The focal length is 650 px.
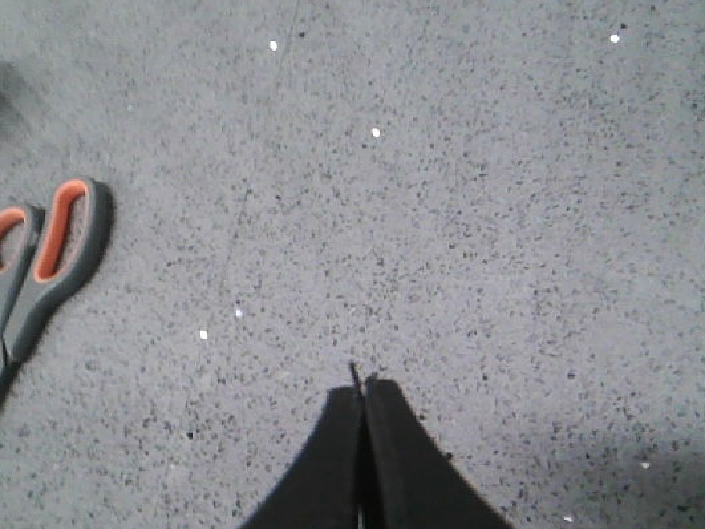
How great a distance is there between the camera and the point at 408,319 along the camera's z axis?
0.864 ft

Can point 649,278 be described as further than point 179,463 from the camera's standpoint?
No

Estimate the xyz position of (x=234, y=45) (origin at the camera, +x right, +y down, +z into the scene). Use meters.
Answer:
(-0.071, -0.132, 0.394)

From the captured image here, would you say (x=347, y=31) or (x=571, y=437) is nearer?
(x=571, y=437)

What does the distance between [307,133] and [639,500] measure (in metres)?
0.22

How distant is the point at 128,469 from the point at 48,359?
7.8 centimetres

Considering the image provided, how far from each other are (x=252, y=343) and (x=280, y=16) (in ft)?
0.71

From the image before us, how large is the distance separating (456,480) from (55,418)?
25.9 cm

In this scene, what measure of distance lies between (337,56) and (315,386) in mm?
191

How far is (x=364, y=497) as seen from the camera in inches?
3.70

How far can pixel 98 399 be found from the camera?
0.29 metres

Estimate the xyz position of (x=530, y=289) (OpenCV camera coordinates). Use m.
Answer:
(0.070, 0.010, 0.253)

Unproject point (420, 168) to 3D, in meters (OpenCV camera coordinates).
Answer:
(0.032, -0.045, 0.301)

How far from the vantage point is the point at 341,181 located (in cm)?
31.2

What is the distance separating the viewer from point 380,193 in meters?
0.30

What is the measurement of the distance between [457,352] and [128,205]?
7.87 inches

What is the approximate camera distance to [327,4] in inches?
15.23

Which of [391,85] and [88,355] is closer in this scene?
[88,355]

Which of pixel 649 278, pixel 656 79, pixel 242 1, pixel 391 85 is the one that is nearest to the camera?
pixel 649 278

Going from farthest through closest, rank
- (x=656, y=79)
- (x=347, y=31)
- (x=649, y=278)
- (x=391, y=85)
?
(x=347, y=31), (x=391, y=85), (x=656, y=79), (x=649, y=278)

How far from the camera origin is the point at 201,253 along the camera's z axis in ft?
1.04

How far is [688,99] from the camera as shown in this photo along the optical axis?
0.27 metres

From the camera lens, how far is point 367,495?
0.308 ft
